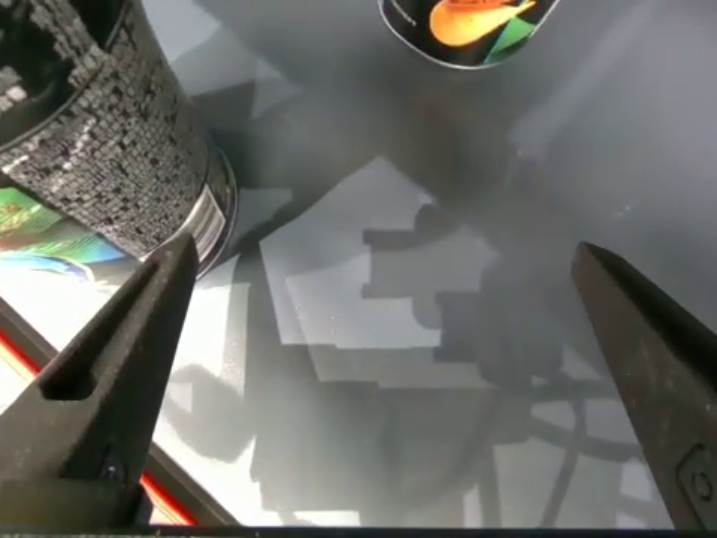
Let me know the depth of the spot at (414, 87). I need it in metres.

About 0.195 metres.

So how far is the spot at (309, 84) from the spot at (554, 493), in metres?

It's about 0.172 metres.

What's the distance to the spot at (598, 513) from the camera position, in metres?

I'd estimate 0.165 metres.

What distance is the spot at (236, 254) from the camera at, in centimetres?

Depth: 17.1 centimetres.

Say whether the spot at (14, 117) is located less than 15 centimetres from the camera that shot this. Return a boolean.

true

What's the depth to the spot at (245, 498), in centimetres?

Roughly 15.4 centimetres from the viewpoint.

